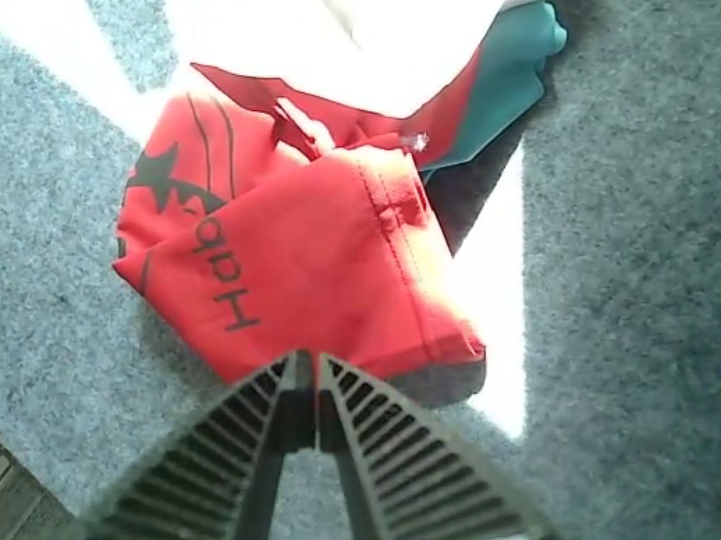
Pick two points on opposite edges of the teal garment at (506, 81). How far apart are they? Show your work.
True size ≈ 7.1 cm
Opposite edges: (470, 159), (544, 2)
Size in pixels = √((544 - 470)² + (159 - 2)²) = 174 px
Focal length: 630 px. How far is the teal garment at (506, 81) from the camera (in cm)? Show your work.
Distance = focal length × true size / size in pixels = 630 × 7.1 / 174 = 25.7 cm
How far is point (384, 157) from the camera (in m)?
0.23
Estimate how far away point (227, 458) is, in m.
0.10
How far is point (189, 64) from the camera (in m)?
0.27
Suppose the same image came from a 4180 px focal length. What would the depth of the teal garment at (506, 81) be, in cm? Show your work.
Distance = focal length × true size / size in pixels = 4180 × 7.1 / 174 = 170.6 cm
